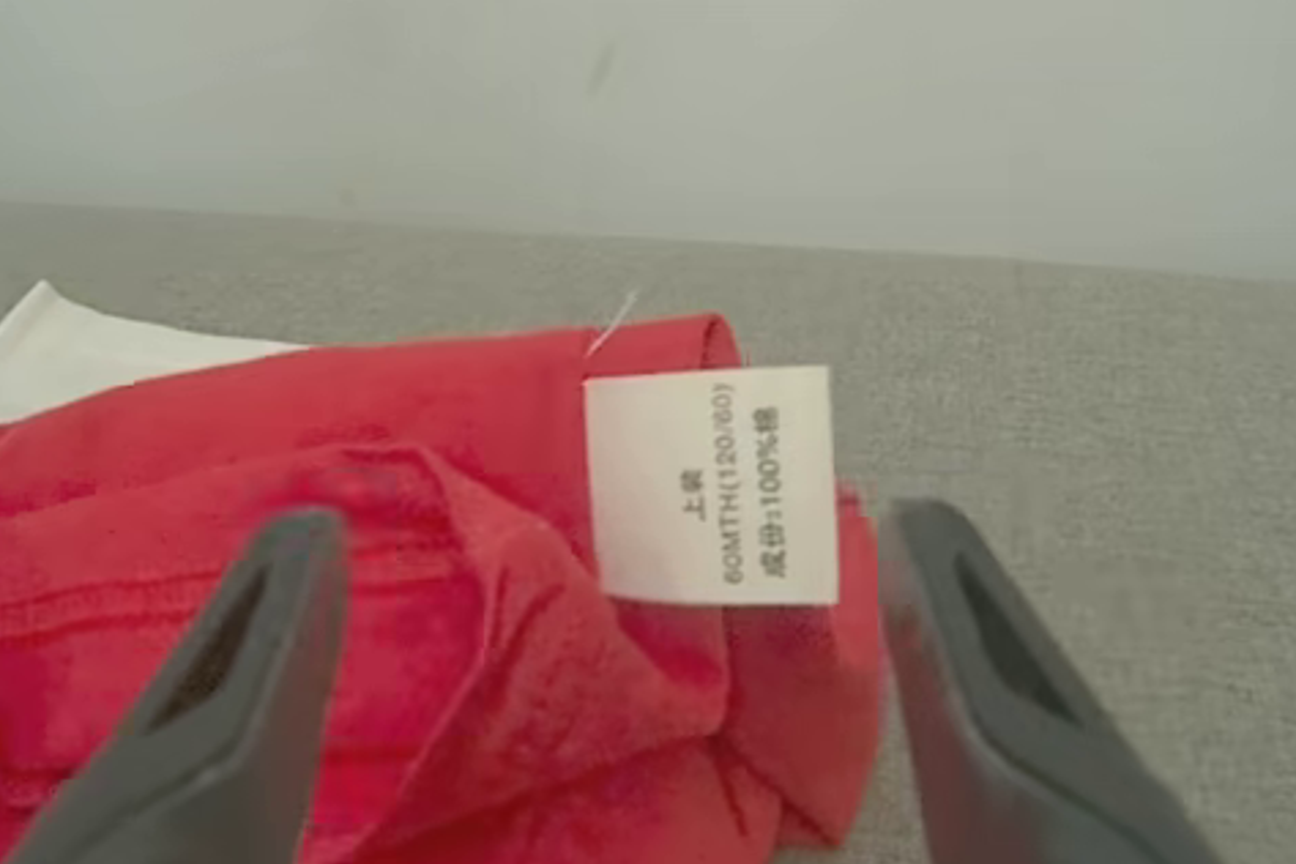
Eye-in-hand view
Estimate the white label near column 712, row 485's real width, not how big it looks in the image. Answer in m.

0.031 m or so.

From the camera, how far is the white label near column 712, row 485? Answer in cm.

Roughly 15.9 cm from the viewpoint.

